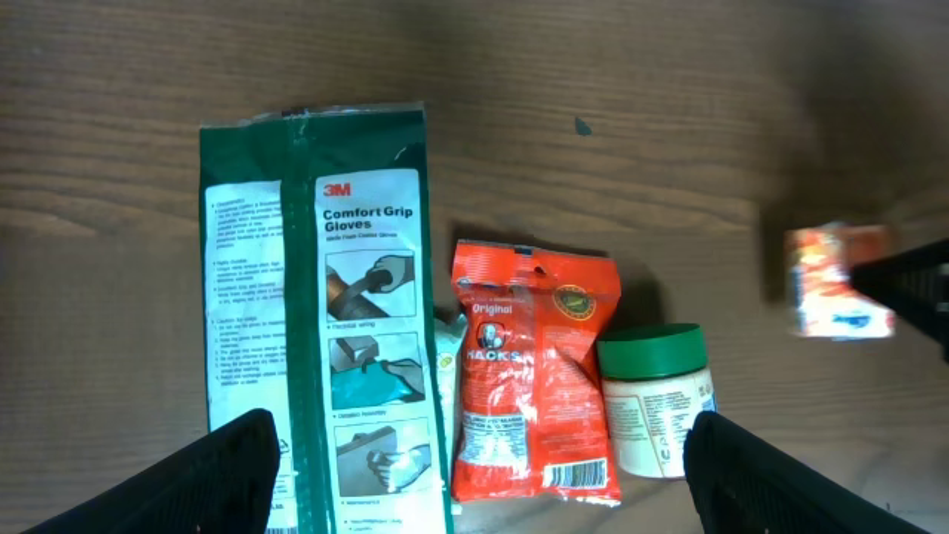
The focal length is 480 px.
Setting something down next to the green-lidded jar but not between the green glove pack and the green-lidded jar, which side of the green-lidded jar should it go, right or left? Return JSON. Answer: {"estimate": "right"}
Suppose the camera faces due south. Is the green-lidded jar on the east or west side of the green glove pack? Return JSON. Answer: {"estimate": "west"}
